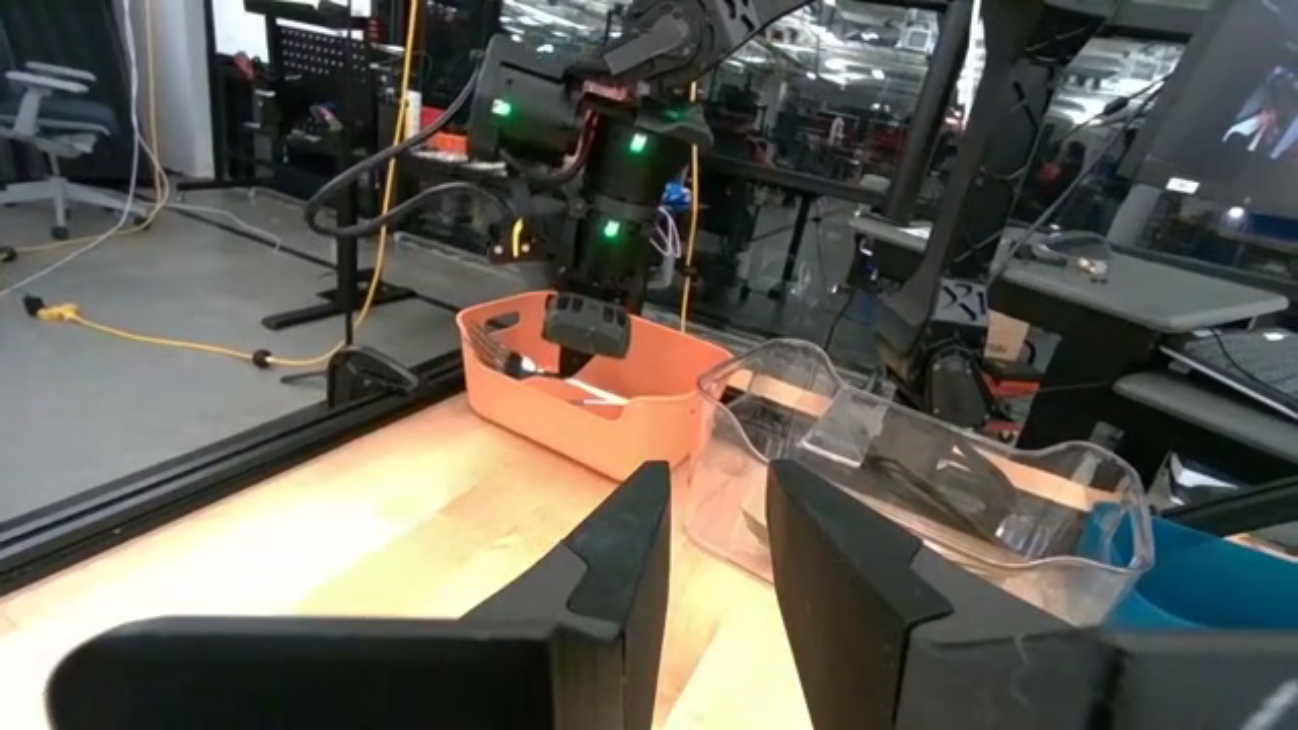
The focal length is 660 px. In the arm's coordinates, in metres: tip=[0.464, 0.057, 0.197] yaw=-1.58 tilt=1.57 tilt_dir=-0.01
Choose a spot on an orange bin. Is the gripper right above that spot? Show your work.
Orange bin: at (615, 436)
Where the gripper would land: below the image
Gap right in the image ≈ -0.009 m
Gap up in the image ≈ 0.323 m
Image right, in the arm's axes = (cos(yaw), sin(yaw)) = (cos(-1.58), sin(-1.58)) = (-0.009, -1.000)
Image up, in the arm's axes = (-sin(yaw), cos(yaw)) = (1.000, -0.009)
Move = gap right × image right + gap up × image up = -0.009 × (-0.009, -1.000) + 0.323 × (1.000, -0.009) = (0.323, 0.006) m
Target = tip + move = (0.464, 0.057) + (0.323, 0.006) = (0.787, 0.063) m
Distance to move = √(0.323² + 0.006²) = 0.323 m
Lined up (within 0.02 m)? 0.323 ≥ 0.02, so no
